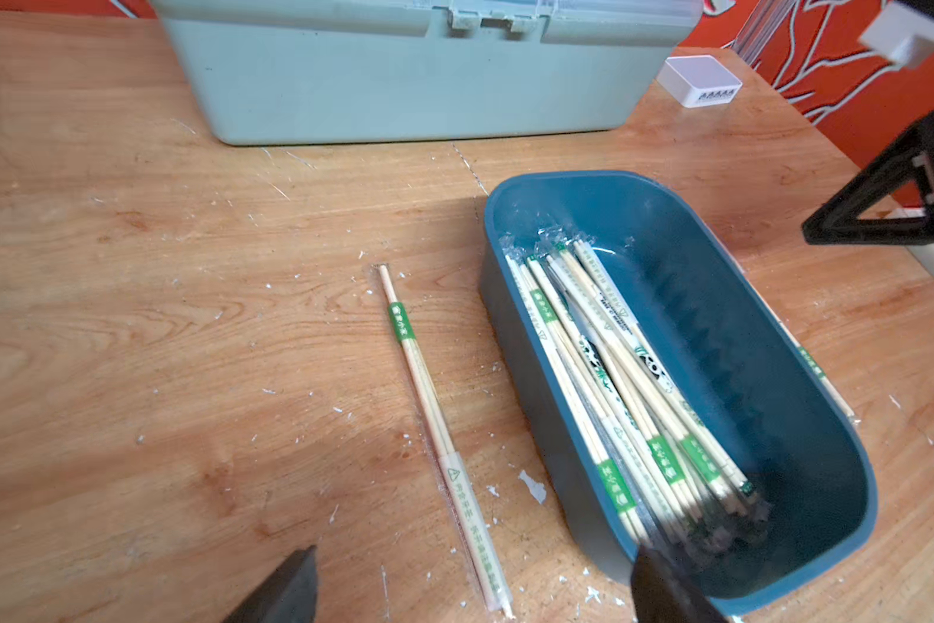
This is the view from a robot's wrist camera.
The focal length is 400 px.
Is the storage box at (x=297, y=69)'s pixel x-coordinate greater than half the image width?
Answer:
no
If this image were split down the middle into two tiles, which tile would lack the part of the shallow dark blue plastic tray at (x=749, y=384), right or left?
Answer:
left
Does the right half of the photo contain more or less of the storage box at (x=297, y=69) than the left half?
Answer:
less
